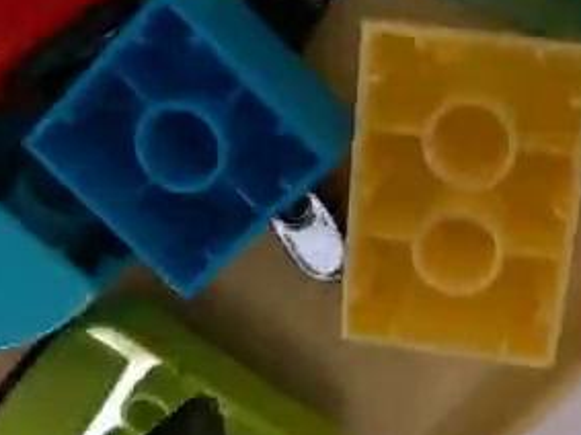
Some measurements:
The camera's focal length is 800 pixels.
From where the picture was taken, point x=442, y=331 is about 118 millimeters away.
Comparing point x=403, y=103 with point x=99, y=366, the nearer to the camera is point x=403, y=103.
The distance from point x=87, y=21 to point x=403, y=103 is 47 millimeters.
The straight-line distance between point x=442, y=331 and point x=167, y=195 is 44 millimeters.
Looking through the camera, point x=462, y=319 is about 117 millimeters away.
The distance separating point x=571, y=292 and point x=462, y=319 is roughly 28 millimeters.
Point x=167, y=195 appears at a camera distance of 120 millimeters.
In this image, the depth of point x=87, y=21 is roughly 119 millimeters.
